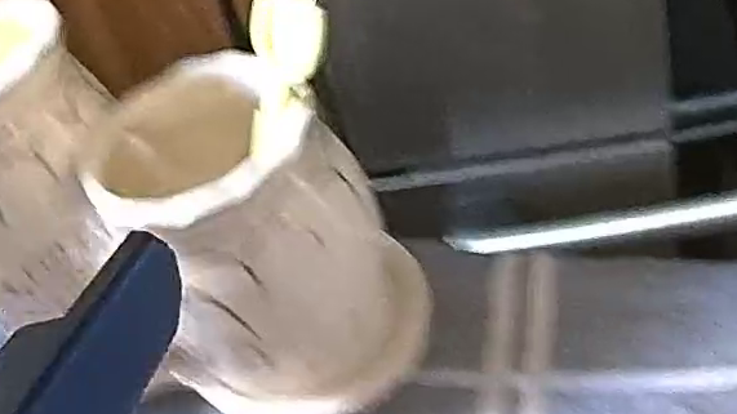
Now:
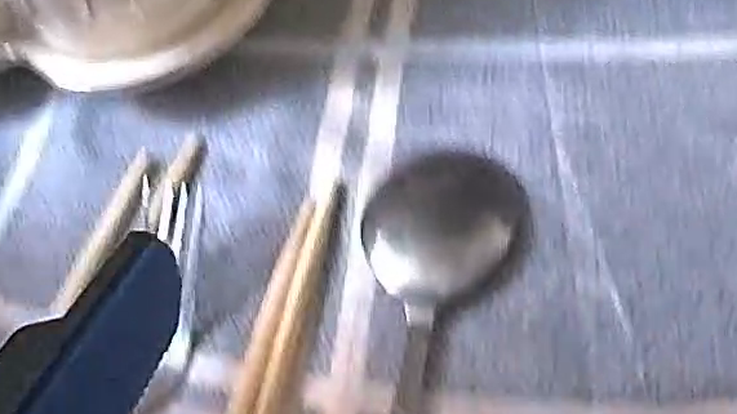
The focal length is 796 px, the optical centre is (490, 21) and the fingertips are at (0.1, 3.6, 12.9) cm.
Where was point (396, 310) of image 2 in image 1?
out of view
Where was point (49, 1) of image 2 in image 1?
[230, 360]
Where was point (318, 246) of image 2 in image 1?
out of view
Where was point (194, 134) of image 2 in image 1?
out of view
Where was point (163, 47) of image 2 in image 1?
[331, 391]
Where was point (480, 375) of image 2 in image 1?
out of view
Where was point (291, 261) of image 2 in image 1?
out of view
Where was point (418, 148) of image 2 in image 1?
out of view
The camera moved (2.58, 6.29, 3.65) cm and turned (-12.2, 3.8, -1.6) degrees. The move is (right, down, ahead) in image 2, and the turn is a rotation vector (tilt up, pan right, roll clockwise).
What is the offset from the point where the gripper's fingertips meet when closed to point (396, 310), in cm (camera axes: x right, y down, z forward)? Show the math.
In image 1: out of view, so can't triangulate
Estimated depth: about 18.5 cm
Right of the camera: about -2.3 cm
Down from the camera: about 7.1 cm
Offset = (right, down, depth) - fingertips = (-2.3, 7.1, 18.5) - (0.1, 3.6, 12.9) = (-2.4, 3.5, 5.6) cm
Between the fingers? no
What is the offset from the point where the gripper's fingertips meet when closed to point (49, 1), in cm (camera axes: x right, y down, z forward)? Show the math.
In image 1: (230, 360)
Lens distortion: too large to triangulate
Estimated depth: about 20.4 cm
Right of the camera: about -12.7 cm
Down from the camera: about -0.6 cm
Offset = (right, down, depth) - fingertips = (-12.7, -0.6, 20.4) - (0.1, 3.6, 12.9) = (-12.8, -4.2, 7.5) cm
Between the fingers? no
